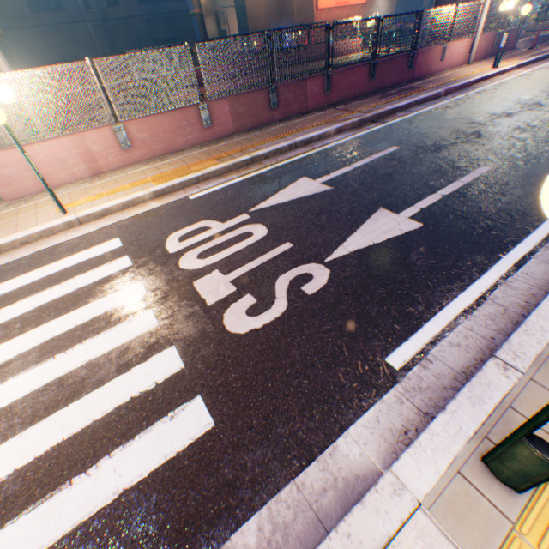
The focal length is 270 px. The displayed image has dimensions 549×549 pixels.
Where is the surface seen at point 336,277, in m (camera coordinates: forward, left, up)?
(3.64, -0.82, -0.04)

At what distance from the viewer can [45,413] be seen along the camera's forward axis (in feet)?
8.77

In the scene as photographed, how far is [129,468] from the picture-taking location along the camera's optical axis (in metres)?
2.23

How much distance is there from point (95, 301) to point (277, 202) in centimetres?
352

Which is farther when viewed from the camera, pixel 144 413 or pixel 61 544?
pixel 144 413

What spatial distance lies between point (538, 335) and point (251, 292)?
2.92 m

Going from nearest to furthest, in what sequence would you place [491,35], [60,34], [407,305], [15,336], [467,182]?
[407,305] < [15,336] < [467,182] < [491,35] < [60,34]

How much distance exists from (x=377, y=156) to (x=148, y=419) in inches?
271

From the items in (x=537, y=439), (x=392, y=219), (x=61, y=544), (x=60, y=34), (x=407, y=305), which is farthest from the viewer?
(x=60, y=34)

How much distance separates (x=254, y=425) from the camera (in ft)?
7.80

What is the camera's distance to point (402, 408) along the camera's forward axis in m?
2.33

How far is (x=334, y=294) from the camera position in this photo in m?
3.41

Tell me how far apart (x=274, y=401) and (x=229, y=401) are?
42 cm

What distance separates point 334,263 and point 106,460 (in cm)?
322

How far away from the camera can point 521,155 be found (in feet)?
18.9

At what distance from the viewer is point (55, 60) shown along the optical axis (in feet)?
114

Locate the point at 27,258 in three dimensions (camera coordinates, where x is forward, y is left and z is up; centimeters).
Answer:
(488, 440, 28)

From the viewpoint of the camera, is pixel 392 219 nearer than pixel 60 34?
Yes

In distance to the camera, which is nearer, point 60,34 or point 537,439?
point 537,439

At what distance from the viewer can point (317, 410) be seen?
241 centimetres

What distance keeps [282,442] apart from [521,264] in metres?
3.58

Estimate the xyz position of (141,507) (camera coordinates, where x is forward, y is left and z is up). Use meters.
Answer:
(2.04, 0.99, -1.73)

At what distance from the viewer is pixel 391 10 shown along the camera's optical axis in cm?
3088
